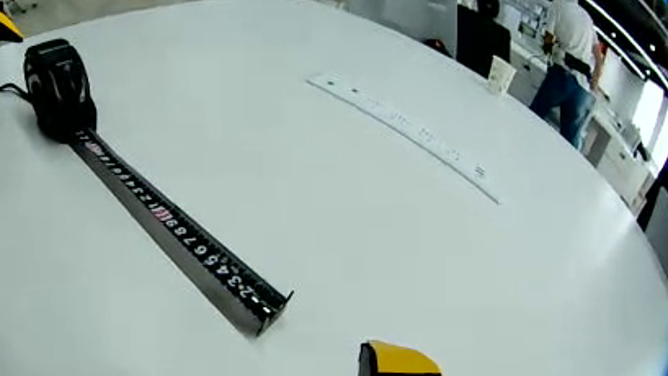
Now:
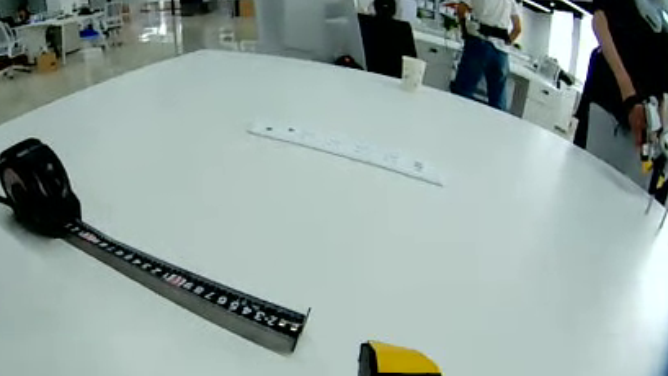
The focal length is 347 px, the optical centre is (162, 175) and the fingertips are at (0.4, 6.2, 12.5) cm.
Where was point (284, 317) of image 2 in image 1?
[261, 292]
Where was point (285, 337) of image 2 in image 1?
[253, 317]
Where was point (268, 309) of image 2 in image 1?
[247, 277]
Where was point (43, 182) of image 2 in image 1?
[58, 82]
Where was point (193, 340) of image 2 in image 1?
[161, 289]
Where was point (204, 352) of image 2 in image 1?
[169, 307]
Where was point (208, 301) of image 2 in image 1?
[185, 247]
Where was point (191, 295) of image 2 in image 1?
[171, 234]
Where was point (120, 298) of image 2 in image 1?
[106, 220]
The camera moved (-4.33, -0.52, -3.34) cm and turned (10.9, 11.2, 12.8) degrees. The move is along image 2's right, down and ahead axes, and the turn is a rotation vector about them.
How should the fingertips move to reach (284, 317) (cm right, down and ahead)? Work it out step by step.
Match in image 1: (261, 292)
Lens distortion: too large to triangulate
Depth ≈ 20.8 cm
Right of the camera ≈ 8.2 cm
Down from the camera ≈ 9.4 cm
Offset = (right, down, depth) - fingertips = (8.2, 9.4, 20.8) - (0.4, 6.2, 12.5) = (7.8, 3.2, 8.3) cm
Would the fingertips close on that exact spot? no
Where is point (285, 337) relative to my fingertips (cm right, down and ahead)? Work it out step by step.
Match in image 1: (253, 317)
Lens distortion: too large to triangulate
Depth ≈ 19.6 cm
Right of the camera ≈ 7.9 cm
Down from the camera ≈ 10.4 cm
Offset = (right, down, depth) - fingertips = (7.9, 10.4, 19.6) - (0.4, 6.2, 12.5) = (7.5, 4.2, 7.1) cm
Would the fingertips close on that exact spot? no
